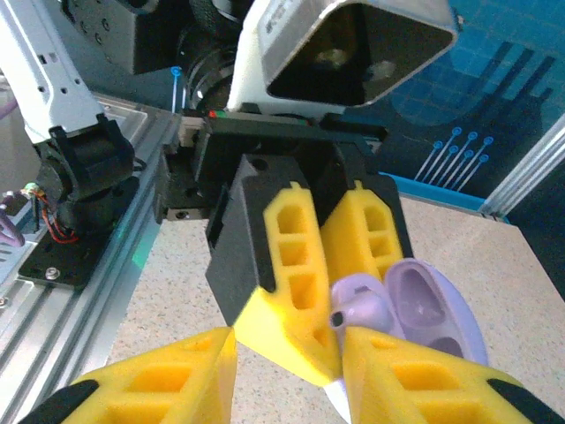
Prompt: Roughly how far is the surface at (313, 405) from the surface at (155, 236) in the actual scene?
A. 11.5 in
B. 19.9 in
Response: A. 11.5 in

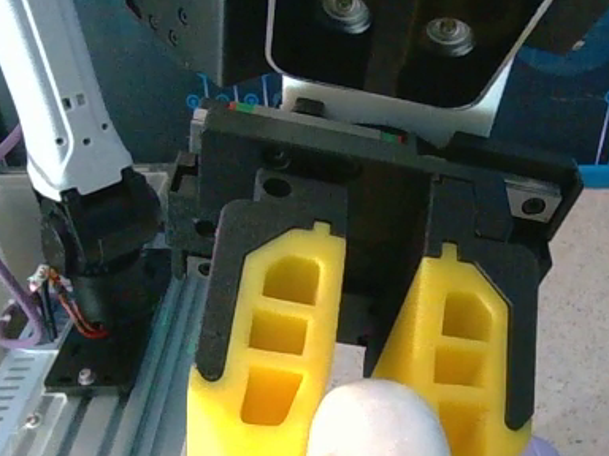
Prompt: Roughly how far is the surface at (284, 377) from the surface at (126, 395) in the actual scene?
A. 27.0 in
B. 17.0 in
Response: B. 17.0 in

